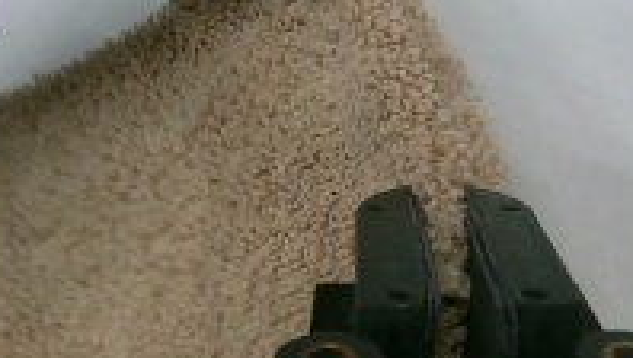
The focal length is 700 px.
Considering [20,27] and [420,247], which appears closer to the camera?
[420,247]

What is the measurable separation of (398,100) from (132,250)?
7.7 cm

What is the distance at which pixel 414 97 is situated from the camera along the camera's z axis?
0.124 metres

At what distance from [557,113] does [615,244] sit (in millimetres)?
34

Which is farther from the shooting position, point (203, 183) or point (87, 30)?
point (87, 30)

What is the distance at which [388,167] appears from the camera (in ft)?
0.403

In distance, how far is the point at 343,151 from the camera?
0.438 ft

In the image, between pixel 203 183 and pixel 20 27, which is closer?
pixel 203 183

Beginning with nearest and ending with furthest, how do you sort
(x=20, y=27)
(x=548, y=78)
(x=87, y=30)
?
(x=548, y=78) < (x=87, y=30) < (x=20, y=27)

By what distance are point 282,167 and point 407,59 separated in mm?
35

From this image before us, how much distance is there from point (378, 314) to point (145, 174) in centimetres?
11.1

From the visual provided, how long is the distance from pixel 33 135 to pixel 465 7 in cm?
12.0

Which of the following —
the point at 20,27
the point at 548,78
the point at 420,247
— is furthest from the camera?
the point at 20,27

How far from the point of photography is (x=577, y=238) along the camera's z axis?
13.3 cm

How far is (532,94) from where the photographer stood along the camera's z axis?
15.5cm

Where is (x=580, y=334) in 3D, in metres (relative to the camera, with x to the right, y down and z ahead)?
(0.029, 0.017, 0.074)

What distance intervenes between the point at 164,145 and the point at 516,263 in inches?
4.37

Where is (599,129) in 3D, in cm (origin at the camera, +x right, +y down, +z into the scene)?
(6.0, -1.1, 14.3)

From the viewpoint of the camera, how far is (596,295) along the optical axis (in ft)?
0.412

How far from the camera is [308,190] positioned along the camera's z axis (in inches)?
5.41

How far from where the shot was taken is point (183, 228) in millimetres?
162

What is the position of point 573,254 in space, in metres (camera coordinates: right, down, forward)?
(0.051, 0.015, 0.132)

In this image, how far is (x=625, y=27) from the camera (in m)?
0.153
